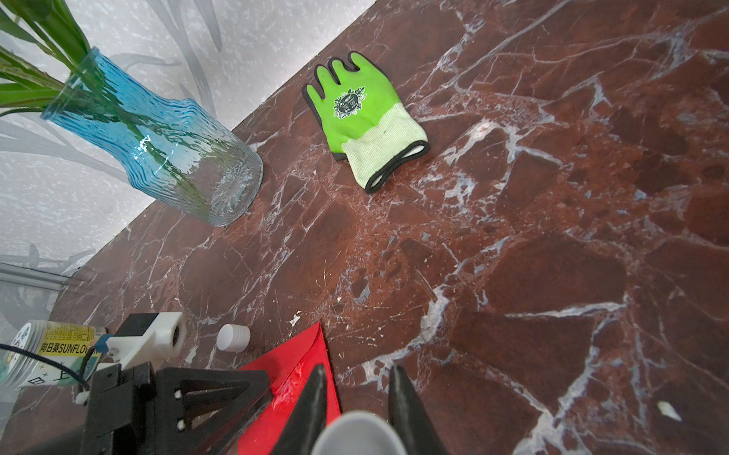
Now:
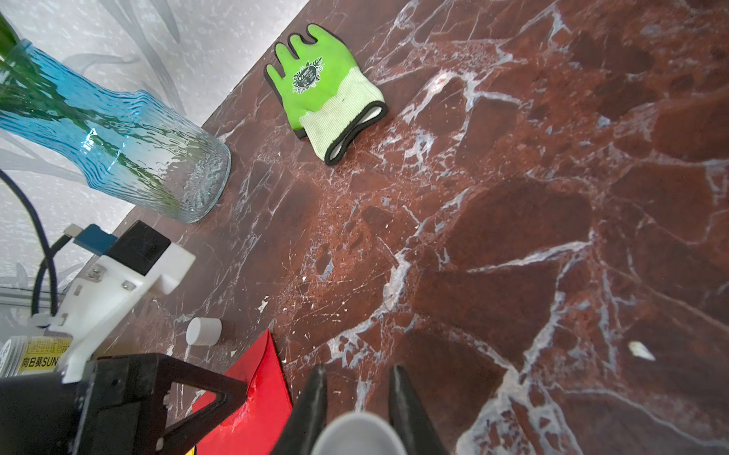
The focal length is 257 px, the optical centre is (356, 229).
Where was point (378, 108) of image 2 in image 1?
[421, 146]
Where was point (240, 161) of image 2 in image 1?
[272, 173]
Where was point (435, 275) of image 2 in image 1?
[473, 314]
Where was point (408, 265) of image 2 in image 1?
[446, 301]
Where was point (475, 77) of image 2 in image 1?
[517, 132]
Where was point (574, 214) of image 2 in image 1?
[610, 276]
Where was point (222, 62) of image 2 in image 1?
[258, 73]
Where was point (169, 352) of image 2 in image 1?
[191, 353]
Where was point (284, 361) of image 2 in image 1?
hidden
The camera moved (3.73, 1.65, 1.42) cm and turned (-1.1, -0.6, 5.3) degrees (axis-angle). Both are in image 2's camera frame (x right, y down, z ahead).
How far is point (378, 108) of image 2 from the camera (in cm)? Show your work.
Match in image 1: (421, 146)
Lens distortion: small, but non-square pixels can throw off triangulation
Depth ≈ 22.8 cm
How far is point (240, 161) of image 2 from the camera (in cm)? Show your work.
Match in image 1: (272, 173)
Lens distortion: small
Corrected for the turn = (272, 173) rotated by (1.1, 0.6, -5.3) degrees = (270, 176)
Disparity in x = 270 − 240 = 30 px
Pixels from centre = 270 − 356 = -86 px
Depth = (focal length × move right − pixels from centre × move ahead) / disparity = (257 × 3.73 − (-86) × 1.42) / 30 = (958.61 − (-122.12)) / 30 = 1080.73 / 30 = 36.0 cm
